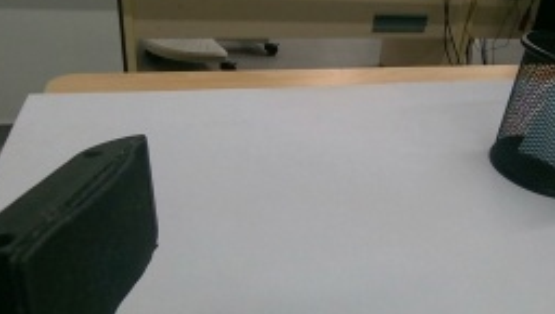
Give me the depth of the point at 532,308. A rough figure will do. Judging by eye, the point at 532,308 is 233 mm from the camera.
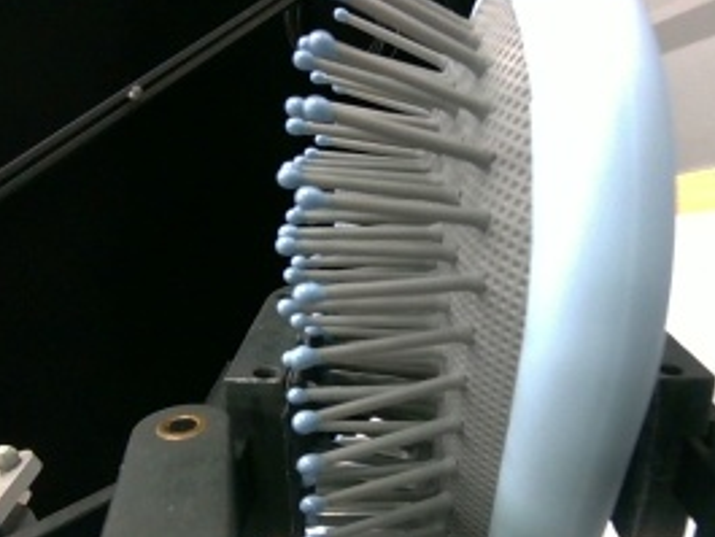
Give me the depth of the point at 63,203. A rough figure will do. Judging by eye, the point at 63,203 is 1080 mm from the camera.
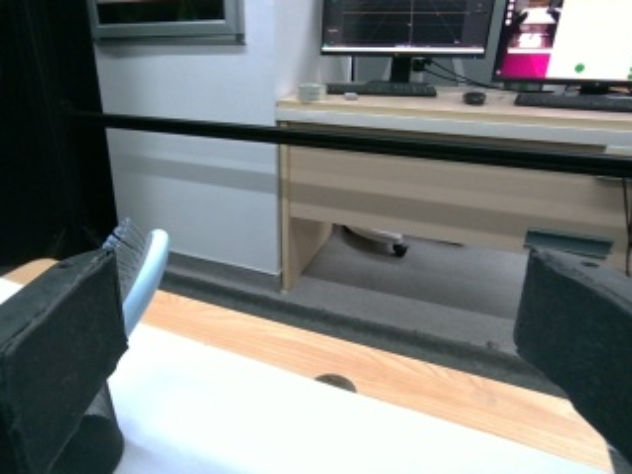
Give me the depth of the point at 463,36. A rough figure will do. Judging by eye, the point at 463,36 is 1493 mm from the camera.
